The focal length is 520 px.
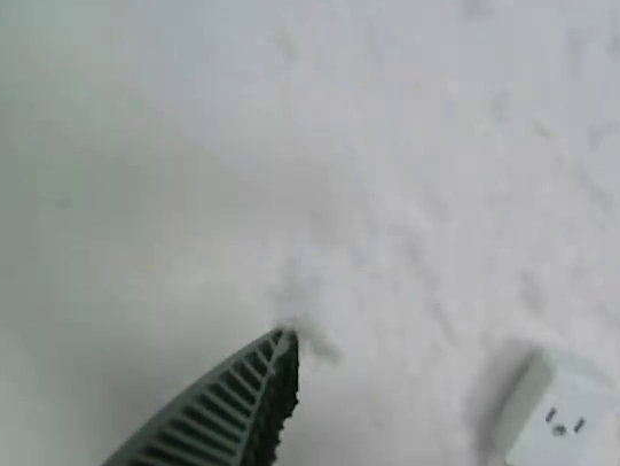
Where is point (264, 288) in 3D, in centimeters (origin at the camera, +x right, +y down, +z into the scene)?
(-1.8, 2.2, 20.4)

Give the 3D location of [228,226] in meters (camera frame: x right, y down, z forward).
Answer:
(-0.030, -0.002, 0.196)

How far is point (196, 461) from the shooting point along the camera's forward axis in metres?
0.09

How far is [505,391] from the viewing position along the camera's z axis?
0.22 m

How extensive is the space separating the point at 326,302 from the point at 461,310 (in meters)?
0.05

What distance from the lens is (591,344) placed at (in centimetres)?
20.6

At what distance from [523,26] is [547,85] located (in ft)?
0.07

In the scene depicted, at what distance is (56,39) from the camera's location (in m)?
0.17

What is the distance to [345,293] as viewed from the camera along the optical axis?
204 mm

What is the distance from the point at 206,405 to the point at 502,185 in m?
0.13

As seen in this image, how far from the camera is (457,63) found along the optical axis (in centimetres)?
17.1

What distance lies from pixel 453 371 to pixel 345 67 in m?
0.13

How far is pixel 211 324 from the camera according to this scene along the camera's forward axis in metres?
0.21

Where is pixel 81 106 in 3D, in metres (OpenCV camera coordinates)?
(-0.078, -0.043, 0.181)

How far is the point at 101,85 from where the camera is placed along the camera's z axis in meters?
0.18

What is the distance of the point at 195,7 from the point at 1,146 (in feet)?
0.28

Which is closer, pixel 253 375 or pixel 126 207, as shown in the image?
pixel 253 375

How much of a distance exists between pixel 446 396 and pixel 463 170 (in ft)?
0.32

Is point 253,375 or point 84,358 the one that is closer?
point 253,375

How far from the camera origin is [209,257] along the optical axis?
0.658 ft

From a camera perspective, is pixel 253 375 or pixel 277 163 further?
pixel 277 163
